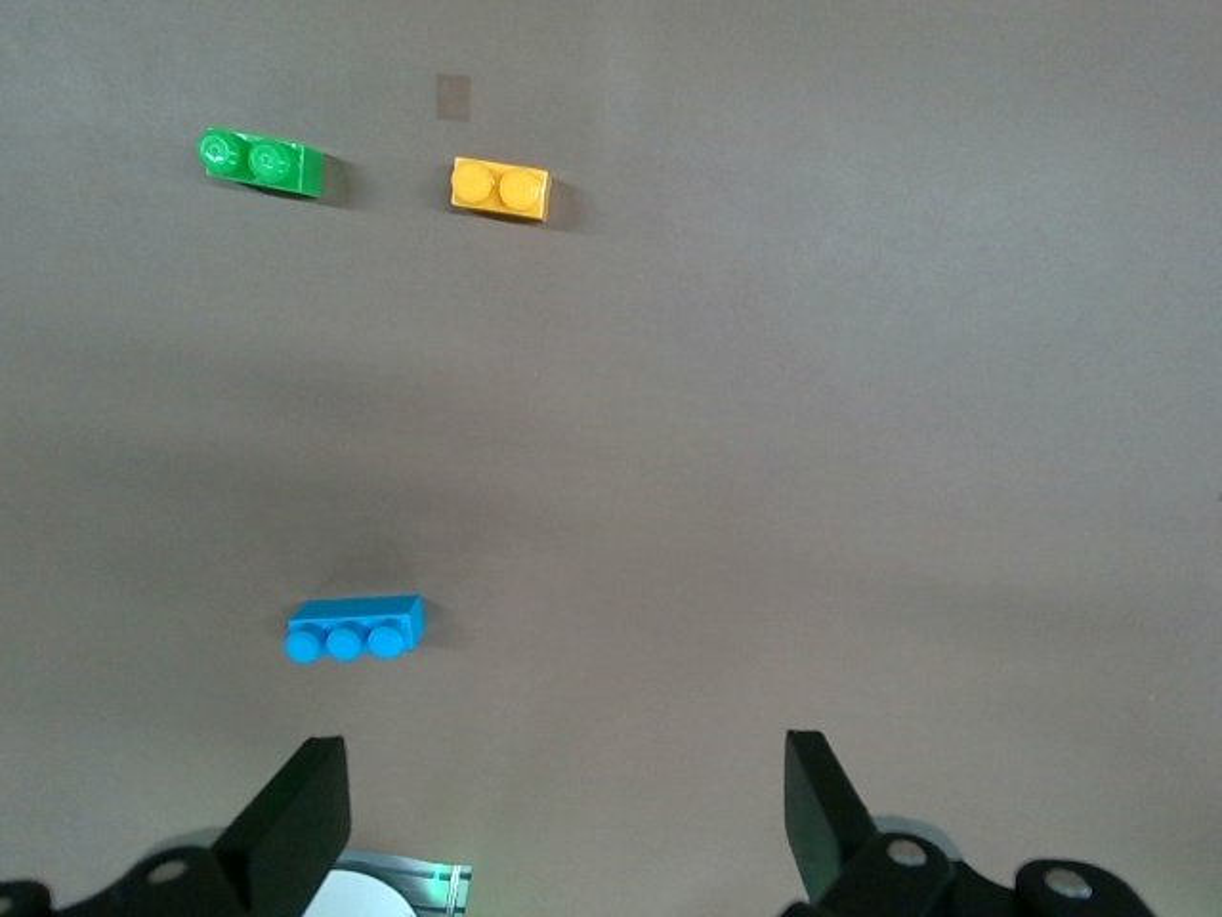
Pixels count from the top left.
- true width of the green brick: 3.4 cm
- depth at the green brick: 47.6 cm
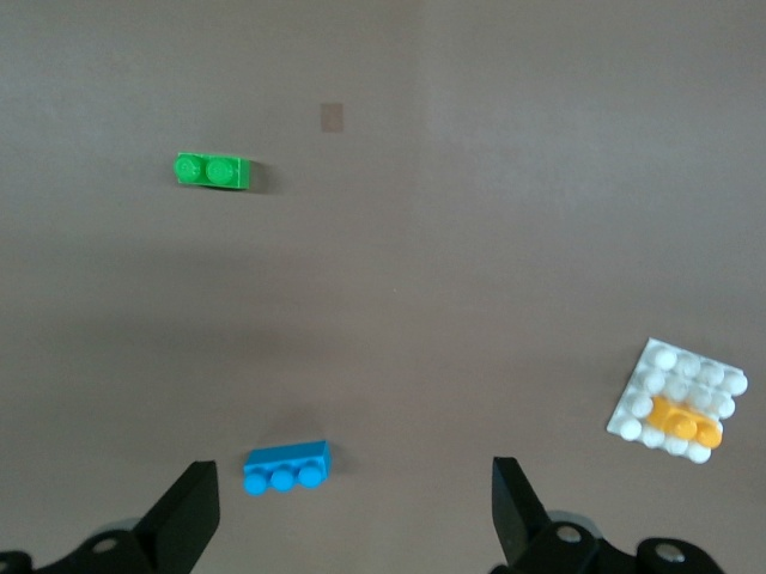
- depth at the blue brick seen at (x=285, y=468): 53.5 cm
